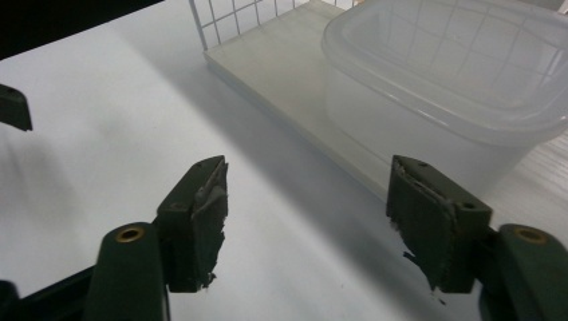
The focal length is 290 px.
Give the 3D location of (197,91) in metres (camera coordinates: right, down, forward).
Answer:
(-0.079, -0.063, 0.267)

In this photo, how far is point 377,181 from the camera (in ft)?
0.58

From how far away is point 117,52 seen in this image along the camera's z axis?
1.041ft

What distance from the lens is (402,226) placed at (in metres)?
0.09

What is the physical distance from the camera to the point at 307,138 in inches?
8.30

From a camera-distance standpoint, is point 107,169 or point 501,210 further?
point 107,169

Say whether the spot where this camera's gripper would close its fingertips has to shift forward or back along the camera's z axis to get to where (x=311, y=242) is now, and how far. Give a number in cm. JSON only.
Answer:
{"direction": "forward", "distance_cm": 6.1}

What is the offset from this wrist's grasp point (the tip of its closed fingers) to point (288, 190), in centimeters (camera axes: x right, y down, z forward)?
(-0.5, 1.4, 8.5)

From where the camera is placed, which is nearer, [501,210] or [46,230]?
[501,210]

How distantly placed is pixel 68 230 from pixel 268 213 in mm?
132

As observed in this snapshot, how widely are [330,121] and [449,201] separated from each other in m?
0.14

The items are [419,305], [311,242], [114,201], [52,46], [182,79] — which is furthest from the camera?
[52,46]

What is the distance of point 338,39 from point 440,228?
0.12m

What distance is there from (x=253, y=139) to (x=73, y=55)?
250mm

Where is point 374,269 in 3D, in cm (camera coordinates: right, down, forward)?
(5.1, 6.1, 16.2)

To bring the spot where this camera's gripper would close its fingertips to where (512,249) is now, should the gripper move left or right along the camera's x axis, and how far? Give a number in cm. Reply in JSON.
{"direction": "right", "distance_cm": 3.8}

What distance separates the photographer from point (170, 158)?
0.726 ft

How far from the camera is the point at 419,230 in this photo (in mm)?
83

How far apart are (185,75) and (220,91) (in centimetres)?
4.7

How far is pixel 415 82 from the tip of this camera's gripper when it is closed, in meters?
0.07

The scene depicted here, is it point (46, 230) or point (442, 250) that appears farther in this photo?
point (46, 230)

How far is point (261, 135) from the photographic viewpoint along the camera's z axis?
0.749 ft

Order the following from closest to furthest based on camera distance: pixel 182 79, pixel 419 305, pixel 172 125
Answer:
pixel 419 305 < pixel 172 125 < pixel 182 79

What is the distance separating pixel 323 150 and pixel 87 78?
254 mm

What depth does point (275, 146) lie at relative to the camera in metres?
0.22

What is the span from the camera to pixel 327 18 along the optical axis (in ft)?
0.99

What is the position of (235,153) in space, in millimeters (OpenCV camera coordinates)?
(-36, -5, 220)
